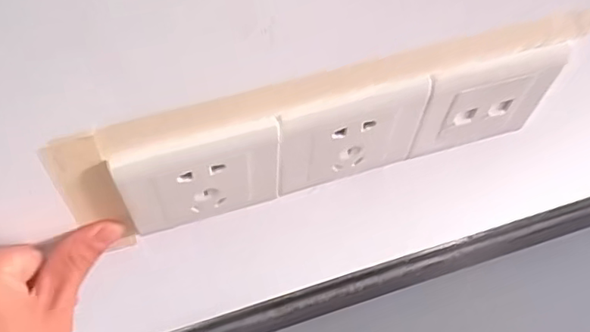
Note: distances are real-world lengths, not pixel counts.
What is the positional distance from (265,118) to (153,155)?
0.191 feet

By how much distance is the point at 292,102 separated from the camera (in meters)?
0.289

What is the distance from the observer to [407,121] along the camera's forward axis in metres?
0.328

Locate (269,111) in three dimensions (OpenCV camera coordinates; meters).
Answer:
(-0.013, -0.028, 0.286)

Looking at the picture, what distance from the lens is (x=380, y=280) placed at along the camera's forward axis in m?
0.593

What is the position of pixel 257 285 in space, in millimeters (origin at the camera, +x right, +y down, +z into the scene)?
(-42, 133, 636)

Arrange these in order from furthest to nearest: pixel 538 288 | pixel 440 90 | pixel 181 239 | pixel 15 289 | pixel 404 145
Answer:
pixel 538 288 → pixel 181 239 → pixel 404 145 → pixel 440 90 → pixel 15 289

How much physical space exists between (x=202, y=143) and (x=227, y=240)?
0.360 m

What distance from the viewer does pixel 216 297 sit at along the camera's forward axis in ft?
2.066

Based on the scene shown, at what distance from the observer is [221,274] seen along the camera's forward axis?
62.9cm

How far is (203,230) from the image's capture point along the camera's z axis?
24.65 inches

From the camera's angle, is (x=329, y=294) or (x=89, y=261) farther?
(x=329, y=294)

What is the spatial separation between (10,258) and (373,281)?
1.272ft

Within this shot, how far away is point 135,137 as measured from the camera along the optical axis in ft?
0.874

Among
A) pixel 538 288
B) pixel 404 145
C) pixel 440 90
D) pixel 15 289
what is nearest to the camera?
pixel 15 289

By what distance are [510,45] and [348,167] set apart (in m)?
0.116

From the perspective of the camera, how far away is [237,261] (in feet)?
2.077

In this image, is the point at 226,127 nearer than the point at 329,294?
Yes

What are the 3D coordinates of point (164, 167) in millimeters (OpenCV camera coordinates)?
(-66, 1, 288)

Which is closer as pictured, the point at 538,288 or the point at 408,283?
the point at 408,283

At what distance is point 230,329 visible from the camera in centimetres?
56.2

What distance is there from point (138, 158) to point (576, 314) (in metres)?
0.966

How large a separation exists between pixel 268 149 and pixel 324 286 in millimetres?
314
